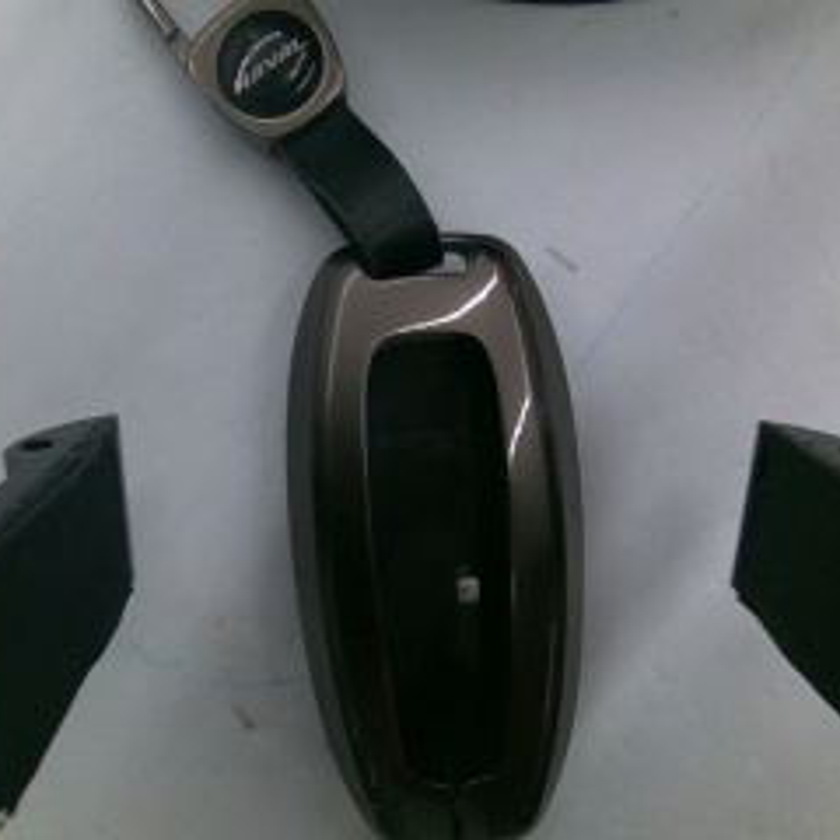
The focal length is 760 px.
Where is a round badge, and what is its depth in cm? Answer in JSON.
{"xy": [271, 61], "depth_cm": 10.9}
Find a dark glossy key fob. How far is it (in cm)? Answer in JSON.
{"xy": [432, 414], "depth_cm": 10.4}
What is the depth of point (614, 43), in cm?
11.6
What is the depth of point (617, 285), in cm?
11.8
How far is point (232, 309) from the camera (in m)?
0.120
